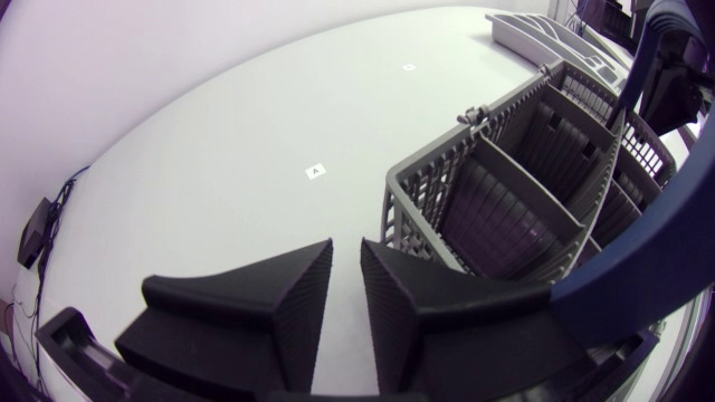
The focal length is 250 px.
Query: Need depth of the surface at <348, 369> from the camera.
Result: approximately 14.3 cm
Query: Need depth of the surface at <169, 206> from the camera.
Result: approximately 25.5 cm
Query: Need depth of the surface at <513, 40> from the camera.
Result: approximately 35.7 cm
